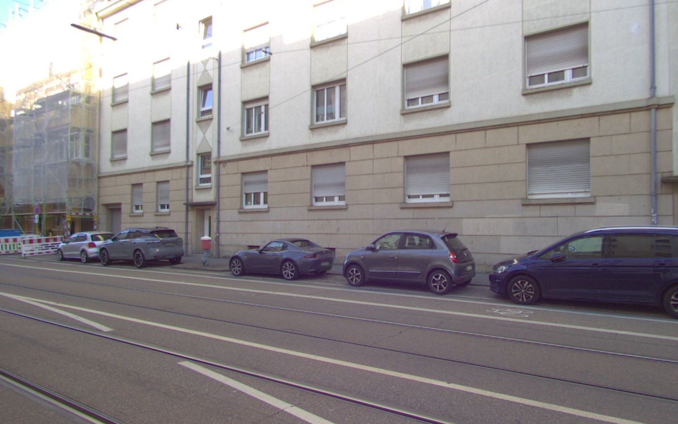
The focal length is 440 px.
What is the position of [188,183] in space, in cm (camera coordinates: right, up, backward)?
(-765, 137, -2252)

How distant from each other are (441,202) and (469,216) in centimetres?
104

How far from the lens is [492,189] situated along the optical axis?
45.0ft

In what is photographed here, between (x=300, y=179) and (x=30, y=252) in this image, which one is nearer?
(x=300, y=179)

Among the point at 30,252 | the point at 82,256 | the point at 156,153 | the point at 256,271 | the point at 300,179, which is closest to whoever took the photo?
the point at 256,271

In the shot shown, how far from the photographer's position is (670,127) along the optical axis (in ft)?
36.7

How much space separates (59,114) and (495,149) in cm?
2568

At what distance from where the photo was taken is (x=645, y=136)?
11.5m

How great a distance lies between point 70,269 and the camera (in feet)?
59.3

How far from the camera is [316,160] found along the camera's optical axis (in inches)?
700

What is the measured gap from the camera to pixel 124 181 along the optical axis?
25.9 meters

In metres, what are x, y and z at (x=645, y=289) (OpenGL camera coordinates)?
(5.68, -1.39, -8.10)

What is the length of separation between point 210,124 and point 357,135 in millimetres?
8667

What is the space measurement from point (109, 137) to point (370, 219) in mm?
19171

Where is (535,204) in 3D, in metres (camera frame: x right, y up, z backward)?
(5.84, 0.22, -13.01)

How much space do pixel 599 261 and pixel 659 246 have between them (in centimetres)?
104

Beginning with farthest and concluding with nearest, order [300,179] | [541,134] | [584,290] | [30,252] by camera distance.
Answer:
[30,252] → [300,179] → [541,134] → [584,290]

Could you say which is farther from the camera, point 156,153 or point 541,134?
point 156,153

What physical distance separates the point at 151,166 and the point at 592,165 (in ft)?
69.9

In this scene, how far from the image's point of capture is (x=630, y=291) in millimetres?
8288

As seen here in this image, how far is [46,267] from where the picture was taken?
1944 centimetres

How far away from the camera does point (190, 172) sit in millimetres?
22363
